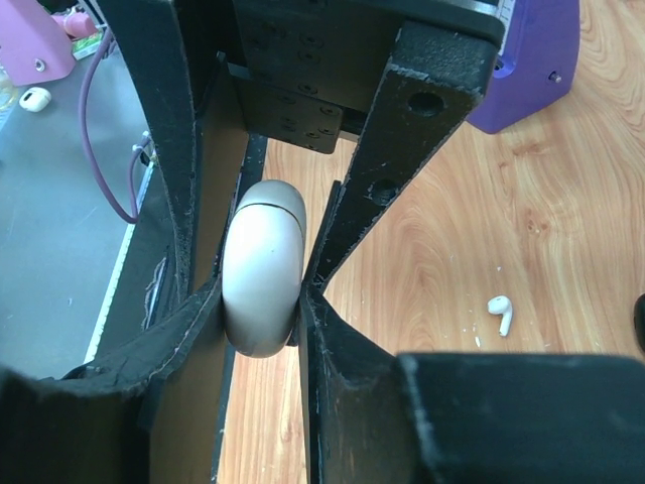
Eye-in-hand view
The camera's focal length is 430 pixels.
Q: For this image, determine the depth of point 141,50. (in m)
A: Approx. 0.102m.
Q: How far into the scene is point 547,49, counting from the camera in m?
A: Approx. 0.423m.
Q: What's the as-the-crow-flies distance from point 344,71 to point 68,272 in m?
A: Approx. 0.495m.
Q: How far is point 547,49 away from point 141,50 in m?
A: Approx. 0.430m.
